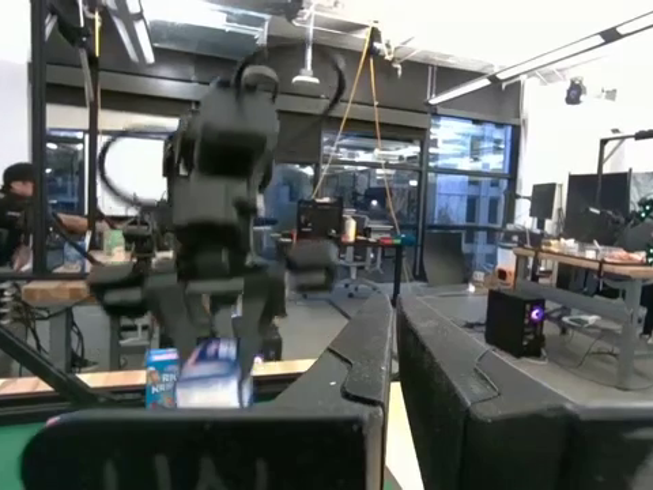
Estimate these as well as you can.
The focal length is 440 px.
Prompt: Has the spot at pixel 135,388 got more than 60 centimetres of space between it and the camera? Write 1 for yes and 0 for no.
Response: 1

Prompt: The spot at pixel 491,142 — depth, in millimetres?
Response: roughly 5041 millimetres

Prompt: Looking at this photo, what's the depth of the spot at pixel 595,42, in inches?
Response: roughly 150.4 inches

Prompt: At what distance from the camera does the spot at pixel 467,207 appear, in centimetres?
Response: roughly 500.5 centimetres

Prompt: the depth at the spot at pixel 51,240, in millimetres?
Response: roughly 1677 millimetres

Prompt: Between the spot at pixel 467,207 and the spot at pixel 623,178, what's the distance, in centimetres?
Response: roughly 202.7 centimetres

